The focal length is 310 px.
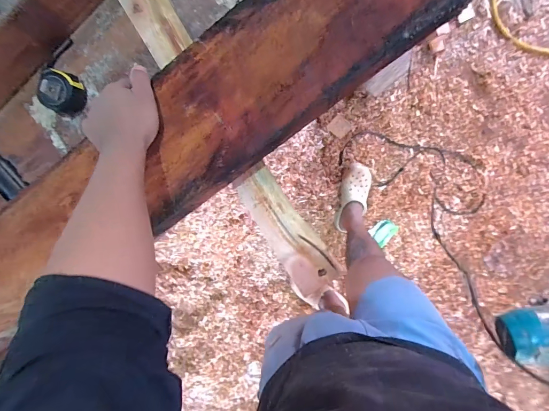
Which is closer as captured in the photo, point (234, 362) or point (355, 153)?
point (355, 153)

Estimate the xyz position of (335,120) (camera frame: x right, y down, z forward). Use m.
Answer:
(0.226, -0.309, 1.138)

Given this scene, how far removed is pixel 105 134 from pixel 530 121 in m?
1.402

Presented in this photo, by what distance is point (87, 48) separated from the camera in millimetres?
550

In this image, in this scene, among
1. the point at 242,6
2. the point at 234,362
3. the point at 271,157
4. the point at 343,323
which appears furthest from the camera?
the point at 234,362

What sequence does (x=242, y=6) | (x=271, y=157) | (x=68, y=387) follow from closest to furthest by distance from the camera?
1. (x=68, y=387)
2. (x=242, y=6)
3. (x=271, y=157)

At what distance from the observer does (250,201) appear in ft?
1.650

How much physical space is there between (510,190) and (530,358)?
944 millimetres

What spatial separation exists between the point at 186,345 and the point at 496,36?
5.605 feet

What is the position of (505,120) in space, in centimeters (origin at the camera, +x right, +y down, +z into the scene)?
(86.9, -31.9, 115.1)

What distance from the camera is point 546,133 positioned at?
1.142 metres

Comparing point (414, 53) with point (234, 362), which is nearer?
point (414, 53)

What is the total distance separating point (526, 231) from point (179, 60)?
137.9 cm

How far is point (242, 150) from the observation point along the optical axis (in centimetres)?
41.9

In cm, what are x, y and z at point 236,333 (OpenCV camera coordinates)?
(-15.6, 53.5, 130.3)

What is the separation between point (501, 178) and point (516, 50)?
466 mm

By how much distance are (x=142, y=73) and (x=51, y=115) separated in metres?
0.251

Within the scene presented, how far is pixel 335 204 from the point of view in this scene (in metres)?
1.184

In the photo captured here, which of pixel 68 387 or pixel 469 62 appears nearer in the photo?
pixel 68 387

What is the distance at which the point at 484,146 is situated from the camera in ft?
3.839

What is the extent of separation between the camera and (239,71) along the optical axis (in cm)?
40.9

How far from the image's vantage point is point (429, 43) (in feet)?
3.698

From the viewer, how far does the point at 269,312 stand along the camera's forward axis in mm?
1280
